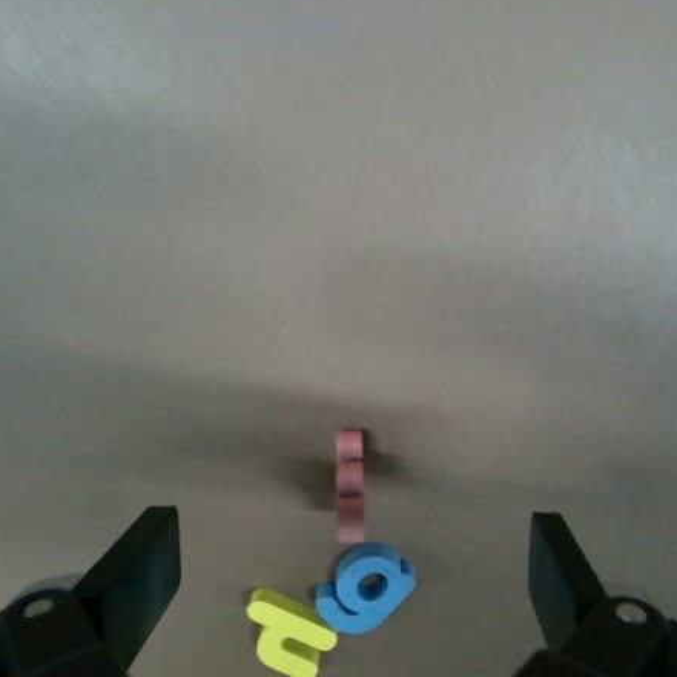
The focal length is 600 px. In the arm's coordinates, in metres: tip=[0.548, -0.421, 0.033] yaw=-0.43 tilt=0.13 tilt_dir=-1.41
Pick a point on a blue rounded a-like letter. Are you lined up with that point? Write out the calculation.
Blue rounded a-like letter: pixel (364, 587)
Going straight down, the gripper lands at: (355, 503)
Offset right in the picture ~ 0.002 m
Offset up in the picture ~ -0.043 m
Picture right, in the arm's axes = (cos(yaw), sin(yaw)) = (cos(-0.43), sin(-0.43)) = (0.909, -0.417)
Picture up, in the arm's axes = (-sin(yaw), cos(yaw)) = (0.417, 0.909)
Move = offset right * picture right + offset up * picture up = 0.002 * (0.909, -0.417) + (-0.043) * (0.417, 0.909) = (-0.016, -0.040) m
Target = tip + move = (0.548, -0.421) + (-0.016, -0.040) = (0.532, -0.461) m
Distance to move = sqrt((-0.016)**2 + (-0.040)**2) = 0.043 m
Lined up (within 0.02 m)? 0.043 >= 0.02, so no
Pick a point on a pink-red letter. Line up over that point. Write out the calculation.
Pink-red letter: pixel (350, 481)
Going straight down, the gripper lands at: (355, 503)
Offset right in the picture ~ -0.001 m
Offset up in the picture ~ 0.006 m
Picture right, in the arm's axes = (cos(yaw), sin(yaw)) = (cos(-0.43), sin(-0.43)) = (0.909, -0.417)
Picture up, in the arm's axes = (-sin(yaw), cos(yaw)) = (0.417, 0.909)
Move = offset right * picture right + offset up * picture up = -0.001 * (0.909, -0.417) + 0.006 * (0.417, 0.909) = (0.002, 0.006) m
Target = tip + move = (0.548, -0.421) + (0.002, 0.006) = (0.550, -0.415) m
Distance to move = sqrt(0.002**2 + 0.006**2) = 0.006 m
Lined up before moving (within 0.02 m)? 0.006 < 0.02, so yes
